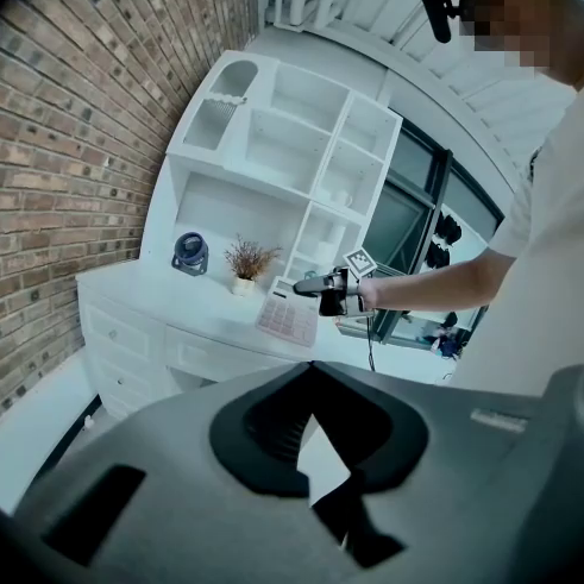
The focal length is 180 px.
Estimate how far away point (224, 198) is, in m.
0.936
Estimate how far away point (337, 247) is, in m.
1.057
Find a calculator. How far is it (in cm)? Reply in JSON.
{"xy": [288, 315], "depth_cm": 36.0}
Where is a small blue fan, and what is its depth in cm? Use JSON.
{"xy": [189, 252], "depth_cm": 75.6}
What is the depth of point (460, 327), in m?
2.029
